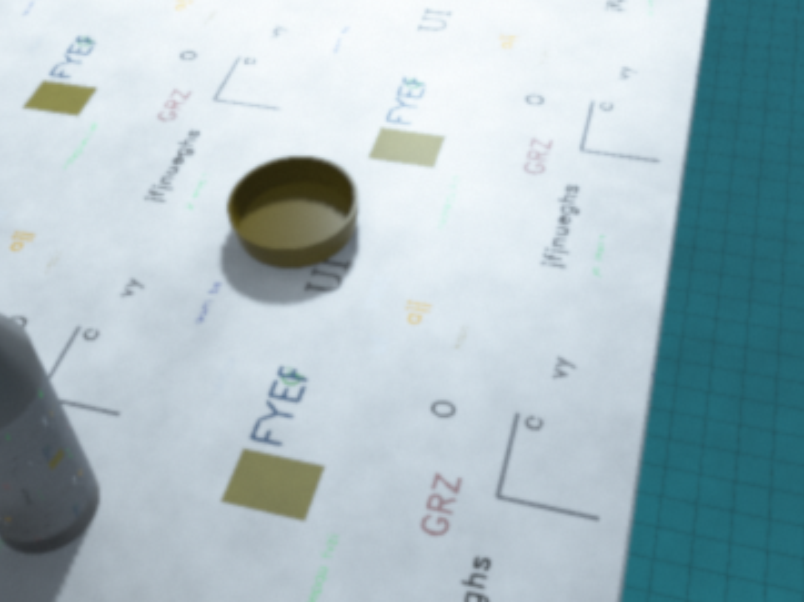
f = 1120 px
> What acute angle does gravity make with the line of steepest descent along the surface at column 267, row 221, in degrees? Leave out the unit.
90
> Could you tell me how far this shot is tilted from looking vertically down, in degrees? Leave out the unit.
40
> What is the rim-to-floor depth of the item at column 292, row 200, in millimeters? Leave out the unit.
23
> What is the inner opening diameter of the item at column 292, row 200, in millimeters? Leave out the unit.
90
